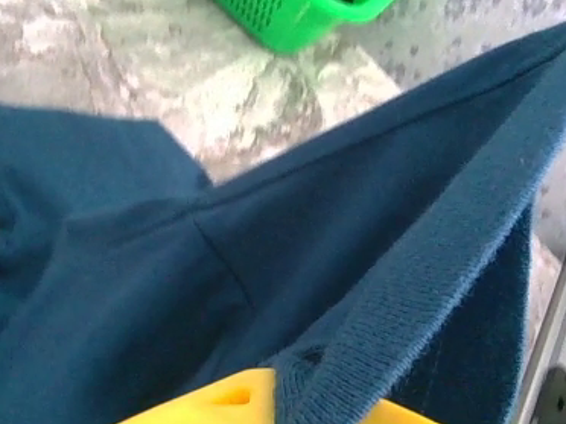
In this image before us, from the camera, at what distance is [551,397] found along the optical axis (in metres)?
0.535

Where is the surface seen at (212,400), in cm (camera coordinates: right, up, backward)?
(-0.9, -2.5, -8.1)

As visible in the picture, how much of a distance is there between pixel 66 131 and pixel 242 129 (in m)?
0.166

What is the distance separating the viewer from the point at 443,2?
0.687m

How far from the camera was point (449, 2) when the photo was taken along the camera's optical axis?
0.684 meters

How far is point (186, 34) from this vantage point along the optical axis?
52.7 cm

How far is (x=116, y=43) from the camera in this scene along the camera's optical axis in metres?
0.473

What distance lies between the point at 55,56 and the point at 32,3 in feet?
0.176

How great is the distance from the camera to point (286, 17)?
1.748 ft

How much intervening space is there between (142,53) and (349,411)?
0.459 metres

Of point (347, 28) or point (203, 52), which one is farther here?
point (347, 28)

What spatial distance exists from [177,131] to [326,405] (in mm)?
411

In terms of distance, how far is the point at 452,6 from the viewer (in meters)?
0.684

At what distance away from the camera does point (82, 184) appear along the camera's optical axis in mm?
363

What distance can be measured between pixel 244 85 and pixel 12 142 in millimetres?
243

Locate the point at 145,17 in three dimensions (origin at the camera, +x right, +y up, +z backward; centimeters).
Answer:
(-12.0, 17.0, -50.9)

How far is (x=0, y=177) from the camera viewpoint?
321 millimetres

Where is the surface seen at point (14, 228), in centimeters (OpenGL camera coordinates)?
(-14.5, -0.9, -31.9)
